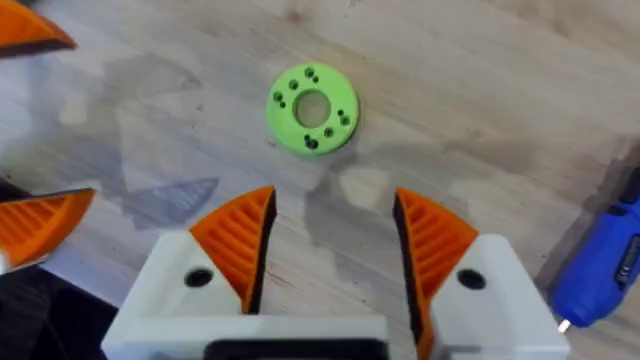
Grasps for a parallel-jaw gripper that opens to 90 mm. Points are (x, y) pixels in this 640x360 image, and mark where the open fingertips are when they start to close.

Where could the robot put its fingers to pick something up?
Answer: [[314, 108], [348, 68]]

